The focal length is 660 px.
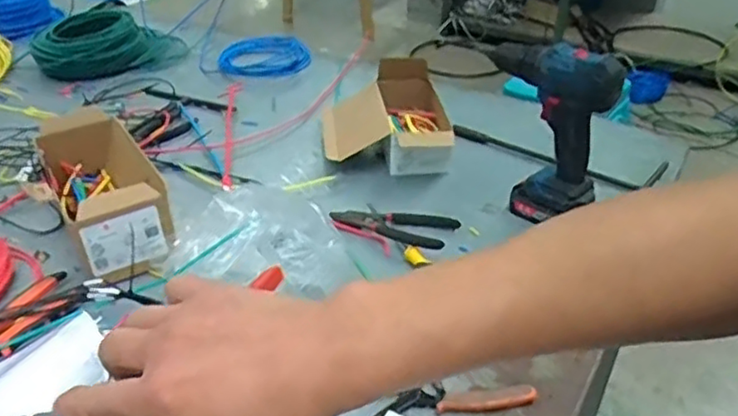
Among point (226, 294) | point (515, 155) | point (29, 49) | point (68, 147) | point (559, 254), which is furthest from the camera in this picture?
point (29, 49)

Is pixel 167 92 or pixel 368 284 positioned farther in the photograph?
pixel 167 92

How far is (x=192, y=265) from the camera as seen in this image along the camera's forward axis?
682 mm

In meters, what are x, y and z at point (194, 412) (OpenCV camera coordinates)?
(-0.085, 0.099, 0.321)

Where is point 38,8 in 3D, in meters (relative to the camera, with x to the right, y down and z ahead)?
(-0.699, -0.421, 1.397)

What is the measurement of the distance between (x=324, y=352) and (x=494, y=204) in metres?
0.570

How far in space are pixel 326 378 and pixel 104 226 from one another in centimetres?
45.1

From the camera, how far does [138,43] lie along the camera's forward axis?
47.76 inches

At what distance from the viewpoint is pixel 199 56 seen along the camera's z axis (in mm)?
1241

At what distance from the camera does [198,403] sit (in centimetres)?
32.2

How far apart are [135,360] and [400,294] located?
0.147m

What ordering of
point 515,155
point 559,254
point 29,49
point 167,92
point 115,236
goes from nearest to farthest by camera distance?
1. point 559,254
2. point 115,236
3. point 515,155
4. point 167,92
5. point 29,49

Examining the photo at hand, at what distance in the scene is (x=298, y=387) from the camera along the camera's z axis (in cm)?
31.9

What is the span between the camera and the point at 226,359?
0.327m

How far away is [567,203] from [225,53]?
2.391 feet

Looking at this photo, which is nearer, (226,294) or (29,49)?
(226,294)

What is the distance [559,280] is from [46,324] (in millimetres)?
538

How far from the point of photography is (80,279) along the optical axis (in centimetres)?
72.8

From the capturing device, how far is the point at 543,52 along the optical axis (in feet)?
2.474

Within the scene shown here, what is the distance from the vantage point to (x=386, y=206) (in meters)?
0.868

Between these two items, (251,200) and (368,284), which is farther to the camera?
(251,200)

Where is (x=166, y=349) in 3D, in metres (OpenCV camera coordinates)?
(-0.103, 0.072, 0.337)

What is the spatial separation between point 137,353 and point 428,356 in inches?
6.10
